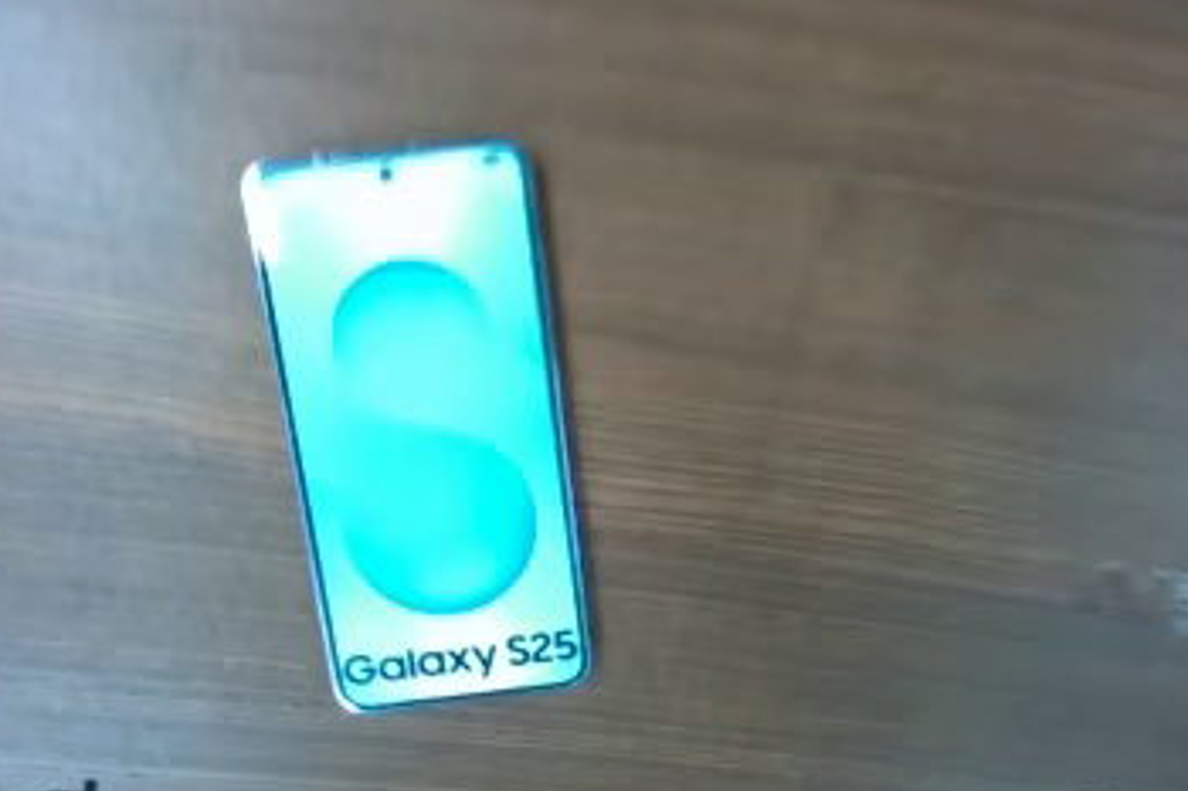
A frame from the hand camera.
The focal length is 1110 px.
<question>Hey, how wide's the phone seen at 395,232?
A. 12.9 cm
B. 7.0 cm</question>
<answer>B.</answer>
